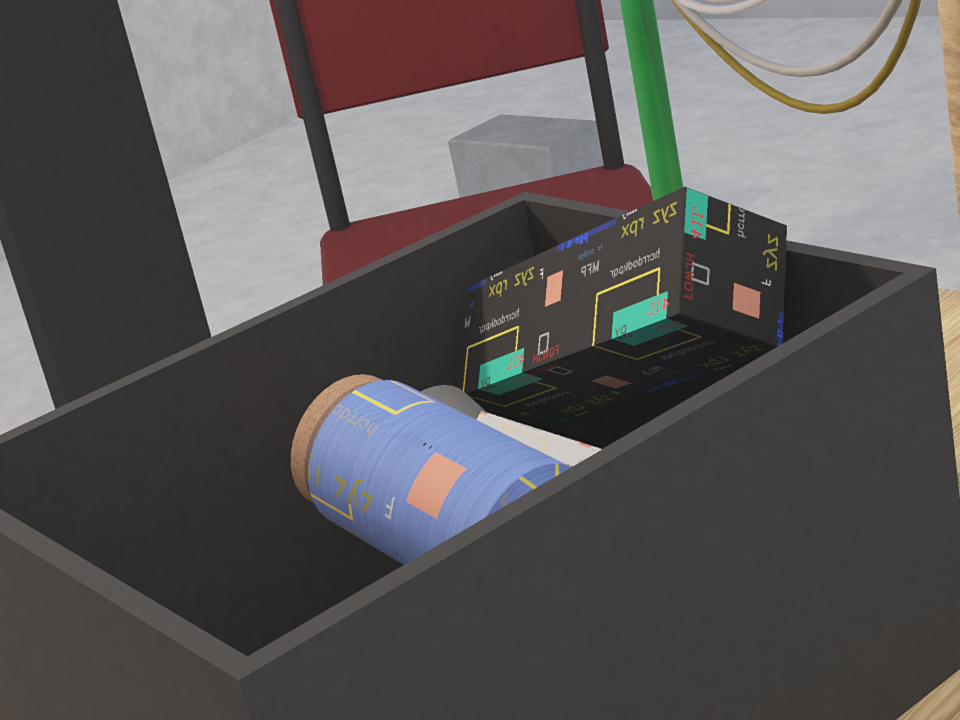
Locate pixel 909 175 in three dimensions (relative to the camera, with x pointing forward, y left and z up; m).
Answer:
(3.494, -0.841, 0.361)

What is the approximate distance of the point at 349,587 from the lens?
3.378 feet

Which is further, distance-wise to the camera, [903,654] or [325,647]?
[903,654]

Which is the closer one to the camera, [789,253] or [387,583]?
[387,583]

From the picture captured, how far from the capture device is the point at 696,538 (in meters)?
0.77

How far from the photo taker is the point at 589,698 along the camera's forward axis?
0.75 m

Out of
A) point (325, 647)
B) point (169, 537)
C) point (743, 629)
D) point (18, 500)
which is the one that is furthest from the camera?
point (169, 537)

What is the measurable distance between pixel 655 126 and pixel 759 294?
41.3 cm

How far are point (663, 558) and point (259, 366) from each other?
0.957ft

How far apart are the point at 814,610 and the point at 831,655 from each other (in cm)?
3.0

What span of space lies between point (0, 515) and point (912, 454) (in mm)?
428

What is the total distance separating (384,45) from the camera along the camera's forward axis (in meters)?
2.32

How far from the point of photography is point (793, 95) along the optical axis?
162.55 inches

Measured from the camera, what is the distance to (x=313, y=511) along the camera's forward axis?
100.3cm

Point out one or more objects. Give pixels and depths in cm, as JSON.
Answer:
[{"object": "jar", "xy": [406, 465], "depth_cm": 81.6}]

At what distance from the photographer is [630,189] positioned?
7.601 feet

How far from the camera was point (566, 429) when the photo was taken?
3.658 ft

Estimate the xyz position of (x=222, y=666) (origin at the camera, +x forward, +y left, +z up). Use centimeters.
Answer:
(64.3, 9.3, -11.0)
